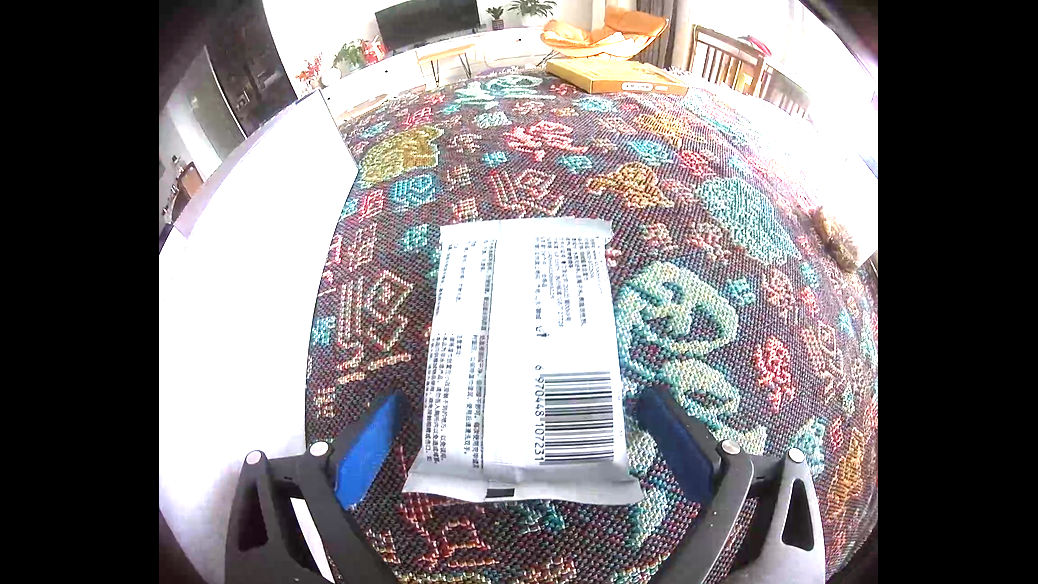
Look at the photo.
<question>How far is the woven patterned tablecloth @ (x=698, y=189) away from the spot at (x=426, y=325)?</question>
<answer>21.0 centimetres.</answer>
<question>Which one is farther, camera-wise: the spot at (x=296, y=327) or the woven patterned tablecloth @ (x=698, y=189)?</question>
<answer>The woven patterned tablecloth @ (x=698, y=189).</answer>
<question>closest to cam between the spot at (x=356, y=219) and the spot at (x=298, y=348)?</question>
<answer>The spot at (x=298, y=348).</answer>
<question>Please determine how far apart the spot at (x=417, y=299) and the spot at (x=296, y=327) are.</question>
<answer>7.9 centimetres.</answer>
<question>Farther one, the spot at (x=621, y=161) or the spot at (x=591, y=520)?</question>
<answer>The spot at (x=621, y=161).</answer>
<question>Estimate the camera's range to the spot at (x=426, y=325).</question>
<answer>13.0 centimetres.</answer>
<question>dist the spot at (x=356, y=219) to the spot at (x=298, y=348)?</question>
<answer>10.7 centimetres.</answer>
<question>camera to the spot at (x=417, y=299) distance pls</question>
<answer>13.8 centimetres.</answer>
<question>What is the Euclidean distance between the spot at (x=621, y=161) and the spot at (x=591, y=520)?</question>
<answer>22.7 centimetres.</answer>
